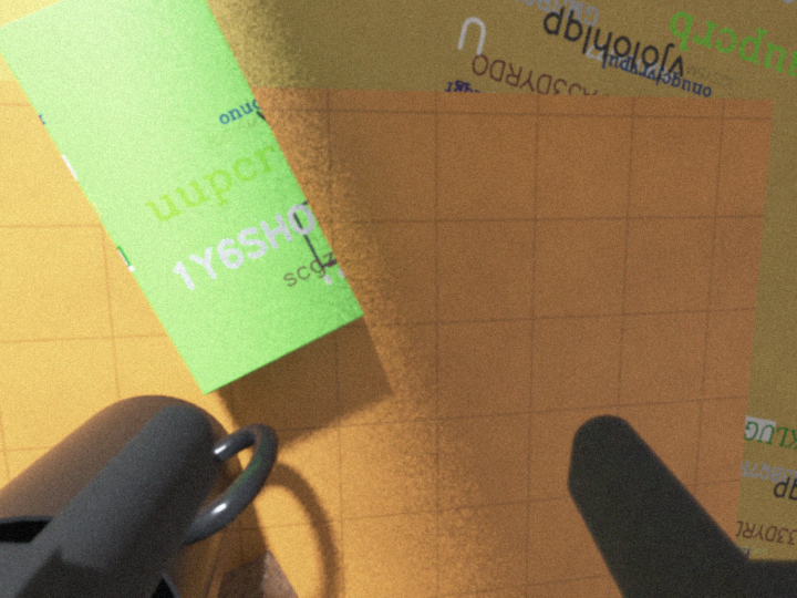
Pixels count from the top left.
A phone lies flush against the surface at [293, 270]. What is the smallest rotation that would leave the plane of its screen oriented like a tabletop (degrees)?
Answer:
0 deg
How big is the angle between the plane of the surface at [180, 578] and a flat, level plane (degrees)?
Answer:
90 deg
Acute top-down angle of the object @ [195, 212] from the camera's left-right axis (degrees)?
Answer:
64 deg
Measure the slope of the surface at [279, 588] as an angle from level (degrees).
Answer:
90 deg
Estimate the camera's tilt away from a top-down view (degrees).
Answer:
12 deg
